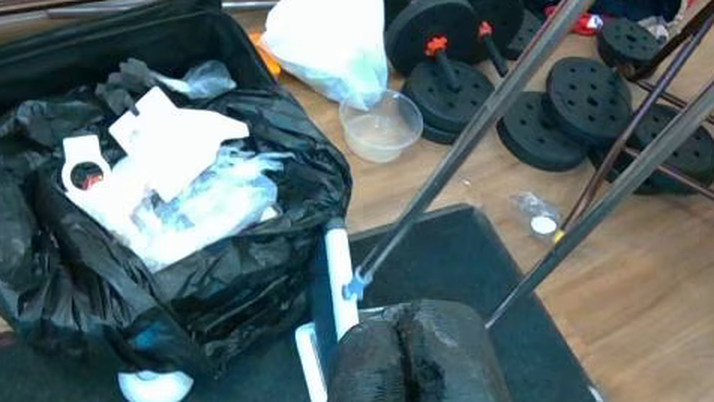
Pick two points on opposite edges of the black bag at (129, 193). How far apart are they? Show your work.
Real size ≈ 47.8 cm
Endpoints: (88, 23), (172, 366)
Size in the image = √((172 - 88)² + (366 - 23)²) = 353 px
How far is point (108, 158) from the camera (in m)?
0.868
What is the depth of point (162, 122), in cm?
86.9
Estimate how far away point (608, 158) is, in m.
1.194
